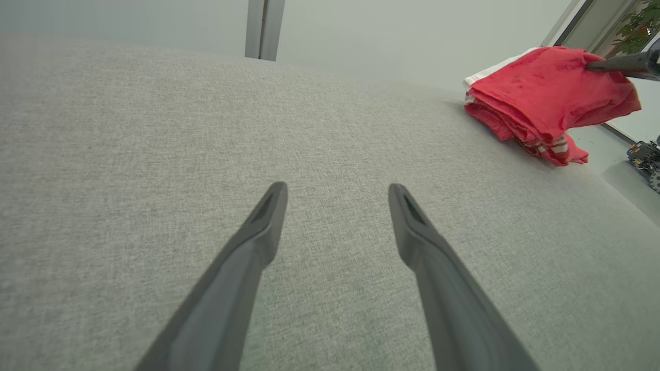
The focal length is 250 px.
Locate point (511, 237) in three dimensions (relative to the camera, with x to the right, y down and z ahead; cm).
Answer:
(15.2, 5.1, 20.7)

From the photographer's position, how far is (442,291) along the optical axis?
6.3 centimetres

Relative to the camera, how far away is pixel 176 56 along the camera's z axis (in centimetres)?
26.1

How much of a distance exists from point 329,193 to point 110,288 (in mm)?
124

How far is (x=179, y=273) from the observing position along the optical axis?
114mm

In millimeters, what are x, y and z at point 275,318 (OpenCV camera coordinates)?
(-25, 66, 115)

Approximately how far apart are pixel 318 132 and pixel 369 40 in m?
0.58

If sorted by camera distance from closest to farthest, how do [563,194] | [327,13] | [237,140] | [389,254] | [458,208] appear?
1. [389,254]
2. [237,140]
3. [458,208]
4. [563,194]
5. [327,13]

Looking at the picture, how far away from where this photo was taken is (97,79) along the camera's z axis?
195 millimetres

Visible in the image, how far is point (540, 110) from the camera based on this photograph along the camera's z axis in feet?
1.05

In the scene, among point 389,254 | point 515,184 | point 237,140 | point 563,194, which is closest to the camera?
point 389,254

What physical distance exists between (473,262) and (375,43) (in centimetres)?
68.4

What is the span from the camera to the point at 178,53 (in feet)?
0.88

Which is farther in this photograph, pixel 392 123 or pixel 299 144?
pixel 392 123

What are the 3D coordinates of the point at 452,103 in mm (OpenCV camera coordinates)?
(207, -123, 421)

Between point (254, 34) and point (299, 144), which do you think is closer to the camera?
point (299, 144)

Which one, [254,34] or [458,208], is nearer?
[458,208]

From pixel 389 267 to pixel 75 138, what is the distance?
0.21 m

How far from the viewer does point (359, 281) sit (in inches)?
5.49

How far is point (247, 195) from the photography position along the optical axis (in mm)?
155

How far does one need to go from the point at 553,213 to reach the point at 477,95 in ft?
0.63

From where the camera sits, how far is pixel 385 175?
209 mm

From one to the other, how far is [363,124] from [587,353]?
9.87 inches
